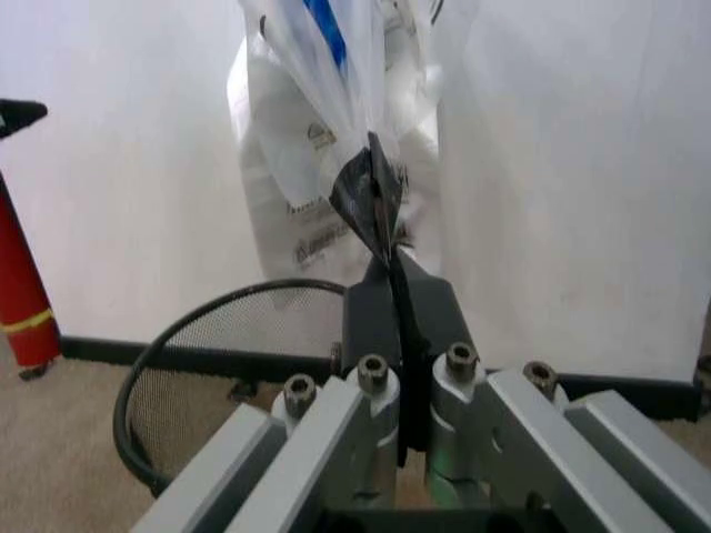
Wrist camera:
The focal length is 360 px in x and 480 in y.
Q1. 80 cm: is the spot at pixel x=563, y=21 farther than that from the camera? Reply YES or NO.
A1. NO

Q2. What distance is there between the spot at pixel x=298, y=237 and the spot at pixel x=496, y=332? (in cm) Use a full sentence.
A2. Taking depth into account, the spot at pixel x=298, y=237 and the spot at pixel x=496, y=332 are 34.3 cm apart.

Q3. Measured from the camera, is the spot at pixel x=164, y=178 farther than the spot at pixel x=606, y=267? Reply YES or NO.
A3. YES

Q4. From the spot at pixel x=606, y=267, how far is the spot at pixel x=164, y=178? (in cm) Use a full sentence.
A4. The vector from the spot at pixel x=606, y=267 to the spot at pixel x=164, y=178 has a length of 73.7 cm.

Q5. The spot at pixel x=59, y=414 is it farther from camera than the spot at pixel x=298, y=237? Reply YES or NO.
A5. YES

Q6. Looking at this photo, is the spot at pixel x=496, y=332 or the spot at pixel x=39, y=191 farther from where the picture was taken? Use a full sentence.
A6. Comparing how far the spot at pixel x=496, y=332 and the spot at pixel x=39, y=191 are from the camera, the farther is the spot at pixel x=39, y=191.

